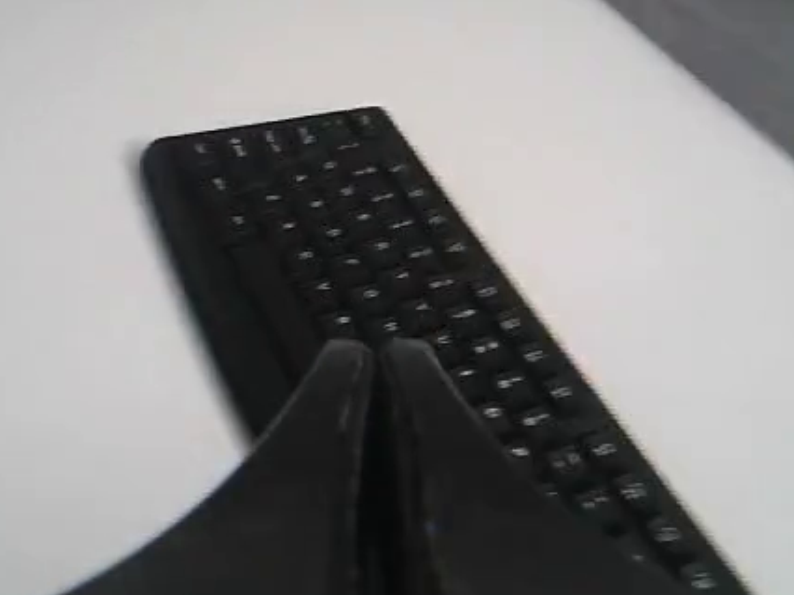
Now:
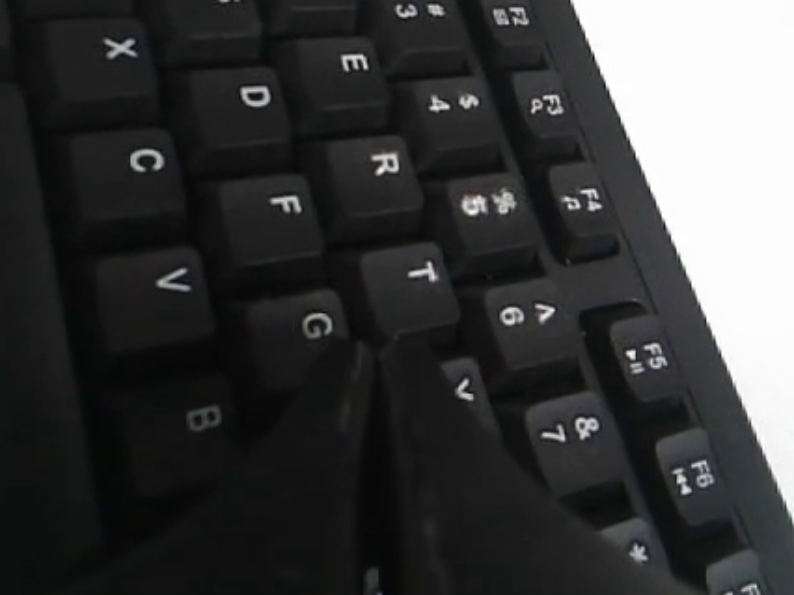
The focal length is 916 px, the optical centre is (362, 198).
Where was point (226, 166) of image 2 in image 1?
[329, 254]
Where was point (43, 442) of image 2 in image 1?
[299, 327]
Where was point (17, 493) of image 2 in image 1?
[296, 339]
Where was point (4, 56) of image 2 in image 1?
[256, 234]
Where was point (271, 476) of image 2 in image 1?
on the gripper
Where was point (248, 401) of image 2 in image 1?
[353, 315]
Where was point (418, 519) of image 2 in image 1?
on the gripper
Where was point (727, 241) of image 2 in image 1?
[533, 265]
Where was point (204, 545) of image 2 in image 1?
on the gripper
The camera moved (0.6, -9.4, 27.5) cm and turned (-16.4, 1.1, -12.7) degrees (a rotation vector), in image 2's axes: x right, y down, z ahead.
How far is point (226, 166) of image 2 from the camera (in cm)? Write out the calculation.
Match in image 1: (329, 254)
Lens distortion: small
Without the rotation = (329, 254) rotated by (16.4, -1.1, 12.7) degrees = (328, -21)
Disparity in y = -21 - 166 = -187 px
Pixels from centre = -21 - 198 = -219 px
Depth = (focal length * move down - pixels from centre * move ahead) / disparity = (916 * (-9.4) - (-219) * 27.5) / (-187) = (-8610.4 - (-6022.5)) / (-187) = -2587.9 / (-187) = 13.8 cm
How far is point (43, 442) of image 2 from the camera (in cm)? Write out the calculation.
Match in image 1: (299, 327)
Lens distortion: small
Without the rotation = (299, 327) rotated by (16.4, -1.1, 12.7) degrees = (283, 46)
Disparity in y = 46 - 442 = -396 px
Pixels from centre = 46 - 198 = -152 px
Depth = (focal length * move down - pixels from centre * move ahead) / disparity = (916 * (-9.4) - (-152) * 27.5) / (-396) = (-8610.4 - (-4180)) / (-396) = -4430.4 / (-396) = 11.2 cm
